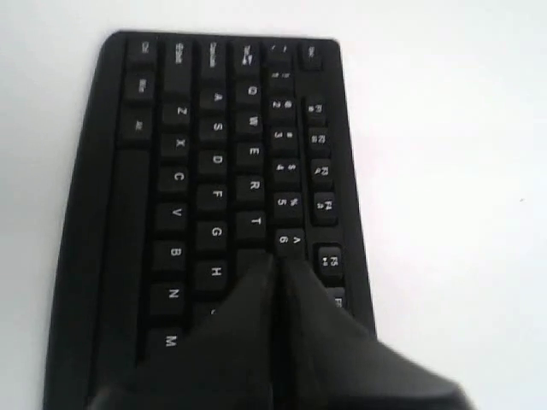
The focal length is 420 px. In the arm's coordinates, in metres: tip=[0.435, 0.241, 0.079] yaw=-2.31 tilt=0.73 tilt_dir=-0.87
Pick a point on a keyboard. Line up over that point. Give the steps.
Keyboard: at (214, 166)
Where the gripper would land: (248, 324)
Gap right in the image ~ -0.022 m
Gap up in the image ~ 0.076 m
Image right, in the arm's axes = (cos(yaw), sin(yaw)) = (cos(-2.31), sin(-2.31)) = (-0.674, -0.739)
Image up, in the arm's axes = (-sin(yaw), cos(yaw)) = (0.739, -0.674)
Move = gap right * image right + gap up * image up = -0.022 * (-0.674, -0.739) + 0.076 * (0.739, -0.674) = (0.071, -0.035) m
New position = tip + move = (0.435, 0.241) + (0.071, -0.035) = (0.506, 0.206) m
Length of the move = sqrt(0.071**2 + (-0.035)**2) = 0.079 m
Lined up before moving (within 0.02 m)? 0.079 >= 0.02, so no
